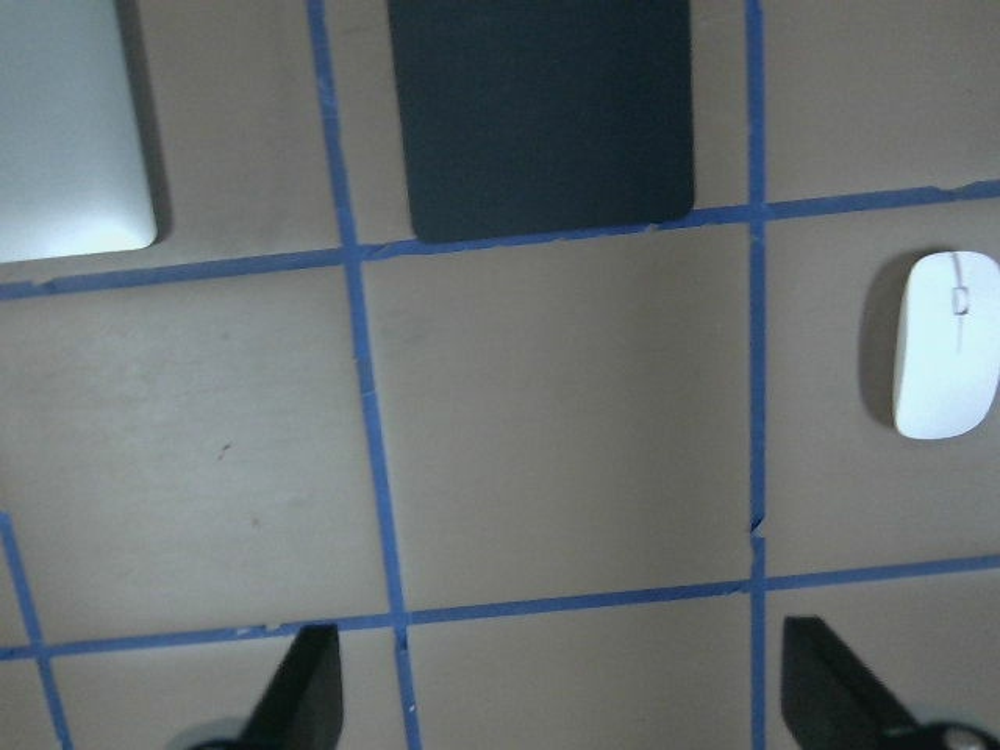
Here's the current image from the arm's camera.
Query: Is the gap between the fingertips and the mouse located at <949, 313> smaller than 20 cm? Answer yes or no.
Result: No
